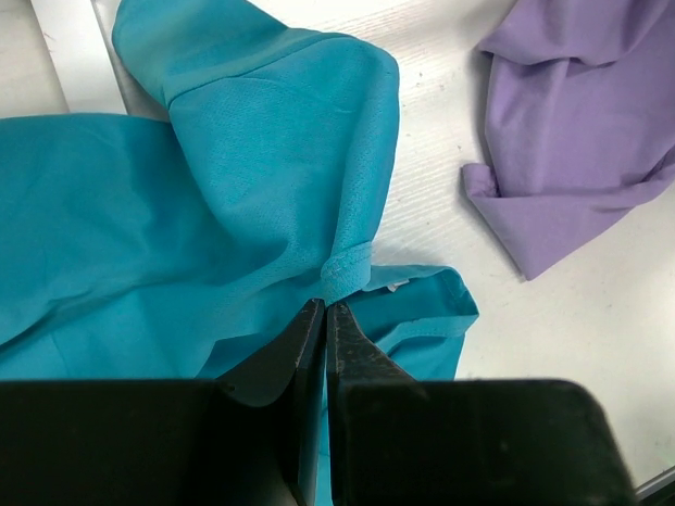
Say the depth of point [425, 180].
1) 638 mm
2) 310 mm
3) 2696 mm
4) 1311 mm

2)

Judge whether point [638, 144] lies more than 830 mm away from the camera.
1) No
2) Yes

1)

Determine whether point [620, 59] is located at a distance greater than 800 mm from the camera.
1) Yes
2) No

2)

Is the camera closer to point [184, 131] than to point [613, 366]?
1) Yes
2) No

1)

